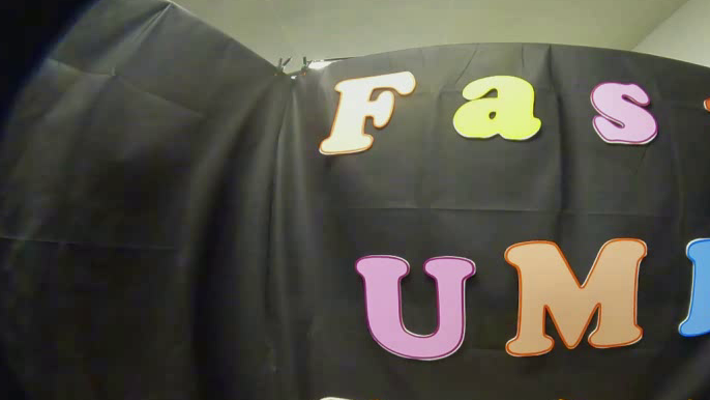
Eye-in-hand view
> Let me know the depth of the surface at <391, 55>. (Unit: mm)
980 mm
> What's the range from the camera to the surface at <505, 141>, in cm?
73.0 cm
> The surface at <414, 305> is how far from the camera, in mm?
729 mm
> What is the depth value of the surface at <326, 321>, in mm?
828 mm
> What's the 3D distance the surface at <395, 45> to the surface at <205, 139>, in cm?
86.4 cm
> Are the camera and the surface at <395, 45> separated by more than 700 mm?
yes
